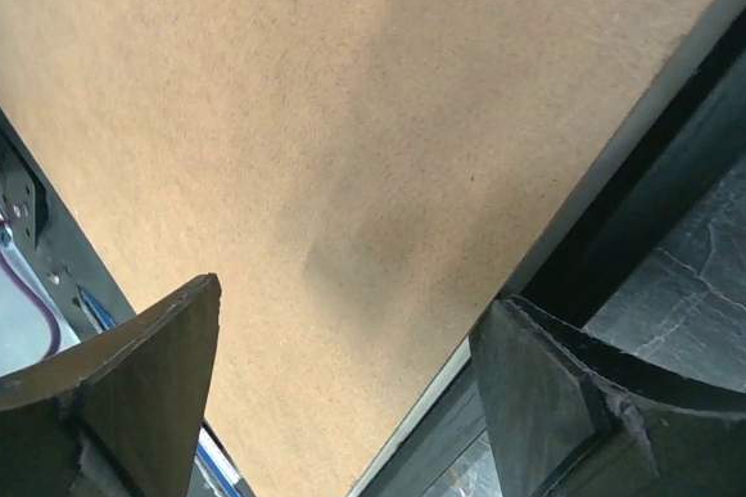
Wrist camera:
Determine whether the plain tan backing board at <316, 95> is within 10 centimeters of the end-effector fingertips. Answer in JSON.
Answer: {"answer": true}
